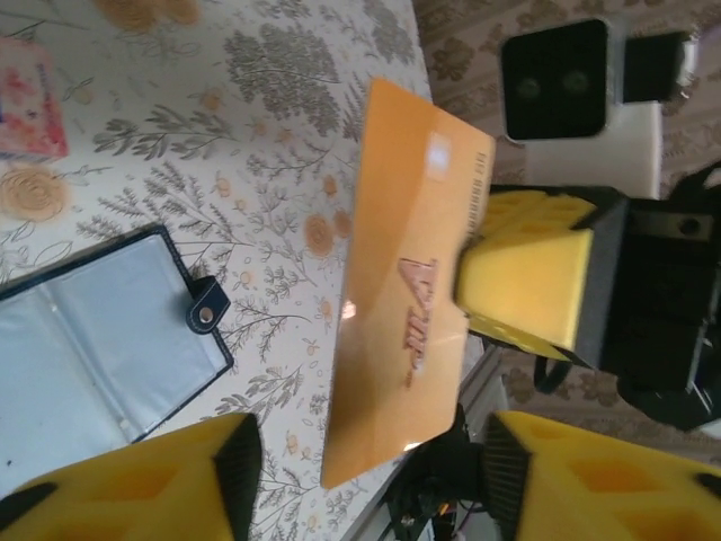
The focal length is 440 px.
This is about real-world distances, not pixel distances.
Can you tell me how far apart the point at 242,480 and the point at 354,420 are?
27 mm

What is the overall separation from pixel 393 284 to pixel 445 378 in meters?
0.036

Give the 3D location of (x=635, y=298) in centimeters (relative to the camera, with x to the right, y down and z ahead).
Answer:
(9.9, 1.0, 15.8)

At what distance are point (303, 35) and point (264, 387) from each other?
32.6 centimetres

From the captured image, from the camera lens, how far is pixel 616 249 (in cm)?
13.8

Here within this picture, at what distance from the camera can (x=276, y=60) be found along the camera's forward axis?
1.250ft

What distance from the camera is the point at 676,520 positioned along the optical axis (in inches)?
2.21

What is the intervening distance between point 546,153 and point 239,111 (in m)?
0.245

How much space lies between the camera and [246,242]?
32.9 centimetres

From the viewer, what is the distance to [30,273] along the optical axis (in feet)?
0.697

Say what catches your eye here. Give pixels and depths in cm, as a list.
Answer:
- pink patterned card [28,96]: 19.6 cm

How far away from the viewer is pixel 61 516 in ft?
0.184

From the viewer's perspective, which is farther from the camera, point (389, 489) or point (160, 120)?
point (389, 489)

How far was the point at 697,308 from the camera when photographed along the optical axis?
0.147 metres

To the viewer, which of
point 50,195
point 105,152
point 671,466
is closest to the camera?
point 671,466

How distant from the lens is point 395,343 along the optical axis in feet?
0.345

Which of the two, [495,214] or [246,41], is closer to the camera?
[495,214]

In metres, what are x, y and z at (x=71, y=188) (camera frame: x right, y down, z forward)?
(-0.156, -0.044, 0.232)
